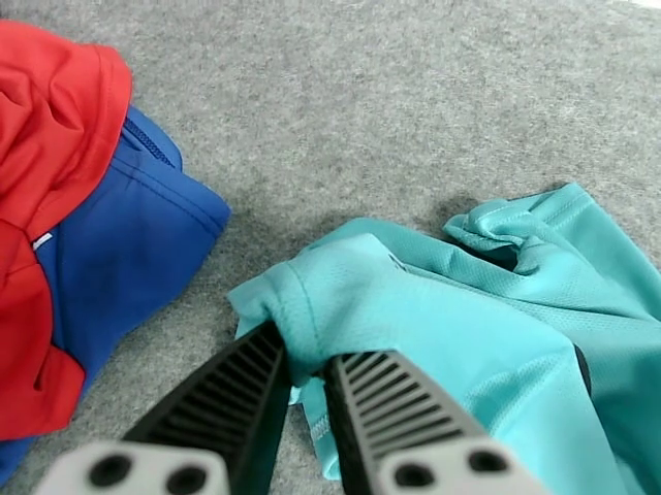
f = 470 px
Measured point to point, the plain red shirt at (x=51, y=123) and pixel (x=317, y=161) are 5.7 inches apart.
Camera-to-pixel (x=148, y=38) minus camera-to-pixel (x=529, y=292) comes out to 4.2 inches.
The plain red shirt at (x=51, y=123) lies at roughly 9.8 inches from the camera.
